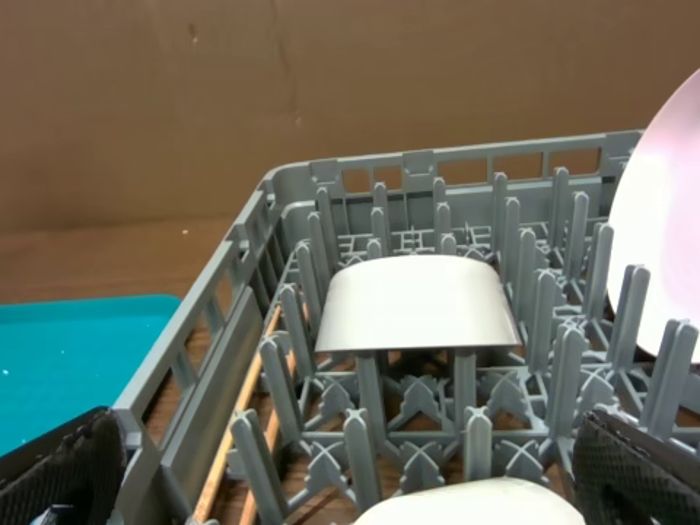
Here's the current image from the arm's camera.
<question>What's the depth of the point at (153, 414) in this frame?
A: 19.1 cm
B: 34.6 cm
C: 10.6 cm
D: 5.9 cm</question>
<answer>B</answer>
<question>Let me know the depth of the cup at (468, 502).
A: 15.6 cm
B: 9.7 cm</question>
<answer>A</answer>
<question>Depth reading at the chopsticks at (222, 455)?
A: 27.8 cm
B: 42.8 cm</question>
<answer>A</answer>
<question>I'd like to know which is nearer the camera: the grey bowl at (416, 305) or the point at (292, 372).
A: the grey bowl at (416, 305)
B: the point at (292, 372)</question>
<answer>A</answer>
